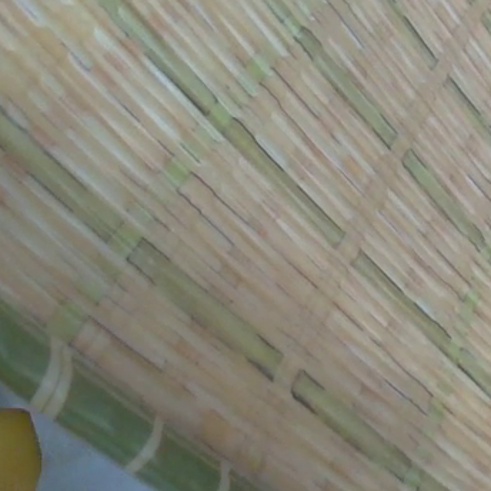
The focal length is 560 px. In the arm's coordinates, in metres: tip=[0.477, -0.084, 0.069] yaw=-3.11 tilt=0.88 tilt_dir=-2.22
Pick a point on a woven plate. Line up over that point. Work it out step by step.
Woven plate: pixel (276, 174)
Where the gripper would land: (222, 422)
Error right in the picture ≈ 0.015 m
Error up in the picture ≈ 0.056 m
Picture right, in the arm's axes = (cos(yaw), sin(yaw)) = (cos(-3.11), sin(-3.11)) = (-1.000, -0.032)
Picture up, in the arm's axes = (-sin(yaw), cos(yaw)) = (0.032, -1.000)
Move = error right × picture right + error up × picture up = 0.015 × (-1.000, -0.032) + 0.056 × (0.032, -1.000) = (-0.013, -0.056) m
Target = tip + move = (0.477, -0.084) + (-0.013, -0.056) = (0.464, -0.140) m
Distance to move = √((-0.013)² + (-0.056)²) = 0.057 m
Lined up before moving (within 0.02 m)? 0.057 ≥ 0.02, so no
